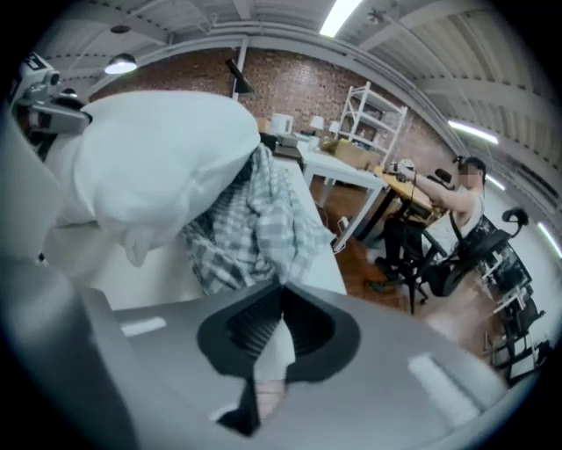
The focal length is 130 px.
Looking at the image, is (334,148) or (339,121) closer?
(334,148)

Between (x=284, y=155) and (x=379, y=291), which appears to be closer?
(x=284, y=155)

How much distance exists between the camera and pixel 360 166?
0.77 metres

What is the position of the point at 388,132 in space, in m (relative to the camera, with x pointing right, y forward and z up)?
(2.276, 2.066, 1.858)

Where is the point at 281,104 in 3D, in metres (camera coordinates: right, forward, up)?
(-0.008, 2.090, 2.225)

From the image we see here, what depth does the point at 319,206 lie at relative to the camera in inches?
68.22

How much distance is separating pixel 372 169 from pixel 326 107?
225.5 cm

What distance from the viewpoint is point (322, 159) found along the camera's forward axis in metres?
0.75

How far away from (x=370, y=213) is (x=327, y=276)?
2.22 meters

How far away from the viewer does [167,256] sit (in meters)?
0.15

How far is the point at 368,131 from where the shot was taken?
7.486ft

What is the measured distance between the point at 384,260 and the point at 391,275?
0.18 m

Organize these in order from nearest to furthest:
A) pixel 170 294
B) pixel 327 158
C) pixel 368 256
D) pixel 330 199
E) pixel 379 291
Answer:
pixel 170 294
pixel 327 158
pixel 379 291
pixel 368 256
pixel 330 199

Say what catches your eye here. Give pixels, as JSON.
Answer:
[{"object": "checked pillowcase", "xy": [263, 224]}]

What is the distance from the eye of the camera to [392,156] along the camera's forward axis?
2585mm

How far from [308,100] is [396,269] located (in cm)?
303.2

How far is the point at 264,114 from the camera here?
2214 millimetres

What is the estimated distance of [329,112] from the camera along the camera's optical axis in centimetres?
216.2
